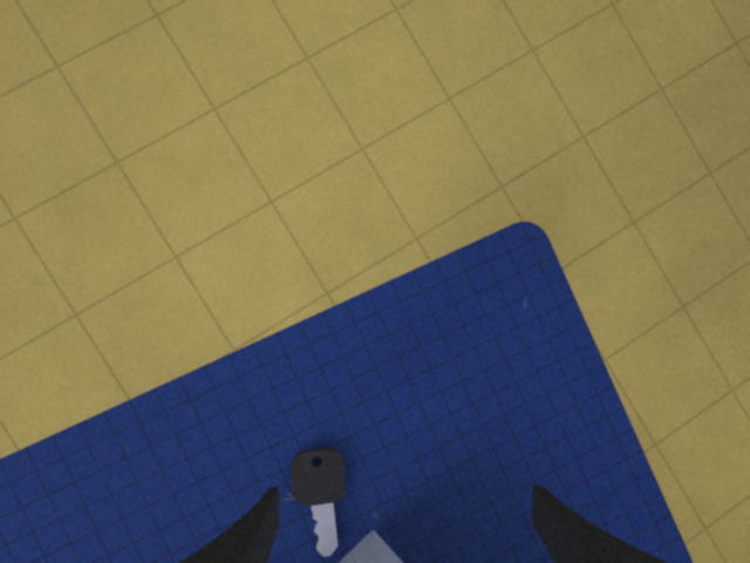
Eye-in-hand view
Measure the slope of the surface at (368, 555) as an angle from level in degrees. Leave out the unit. 90
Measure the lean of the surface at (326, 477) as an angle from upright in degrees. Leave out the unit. 90
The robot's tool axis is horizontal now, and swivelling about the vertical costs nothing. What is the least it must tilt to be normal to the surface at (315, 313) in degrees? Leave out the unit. 86
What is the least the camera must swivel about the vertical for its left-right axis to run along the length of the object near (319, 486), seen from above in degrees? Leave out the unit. 84
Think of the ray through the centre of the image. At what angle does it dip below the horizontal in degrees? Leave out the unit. 83
